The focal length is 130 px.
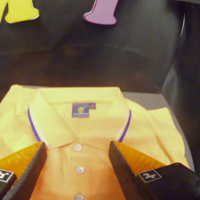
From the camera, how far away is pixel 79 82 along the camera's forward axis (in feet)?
2.16

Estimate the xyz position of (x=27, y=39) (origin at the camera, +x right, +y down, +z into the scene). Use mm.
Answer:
(-301, -298, 417)

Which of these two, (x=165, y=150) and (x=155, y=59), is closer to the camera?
(x=165, y=150)

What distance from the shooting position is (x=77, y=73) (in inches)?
24.38

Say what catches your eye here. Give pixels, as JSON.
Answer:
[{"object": "grey table", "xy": [147, 100]}, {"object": "folded yellow polo shirt", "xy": [81, 128]}]

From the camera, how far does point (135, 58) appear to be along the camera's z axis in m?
0.53

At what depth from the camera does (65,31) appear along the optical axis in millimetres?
434

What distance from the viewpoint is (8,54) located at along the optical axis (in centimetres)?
44.0

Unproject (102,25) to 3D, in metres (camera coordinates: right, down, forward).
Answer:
(0.022, -0.350, 0.435)

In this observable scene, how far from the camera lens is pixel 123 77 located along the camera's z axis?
61.6 cm

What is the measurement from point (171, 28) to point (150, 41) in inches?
5.22

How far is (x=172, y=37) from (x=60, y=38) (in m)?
0.50

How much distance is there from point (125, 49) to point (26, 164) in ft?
1.85

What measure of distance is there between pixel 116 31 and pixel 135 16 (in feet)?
0.41

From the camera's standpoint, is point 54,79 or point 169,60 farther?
point 54,79

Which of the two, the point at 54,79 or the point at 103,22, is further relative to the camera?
the point at 54,79

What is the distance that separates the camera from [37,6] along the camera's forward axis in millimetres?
306

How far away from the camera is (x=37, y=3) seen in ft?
0.97
